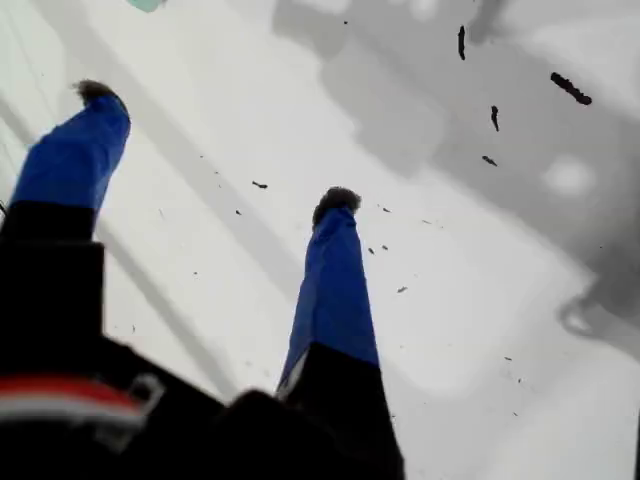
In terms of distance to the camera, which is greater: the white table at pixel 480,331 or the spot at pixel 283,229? the spot at pixel 283,229
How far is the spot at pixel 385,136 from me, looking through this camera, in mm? 207 mm
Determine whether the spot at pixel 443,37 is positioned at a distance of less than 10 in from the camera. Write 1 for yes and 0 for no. 1
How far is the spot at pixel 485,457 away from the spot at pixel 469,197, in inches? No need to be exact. 6 in
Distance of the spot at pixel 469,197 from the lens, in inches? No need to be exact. 8 in
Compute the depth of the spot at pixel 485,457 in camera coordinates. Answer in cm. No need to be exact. 27 cm
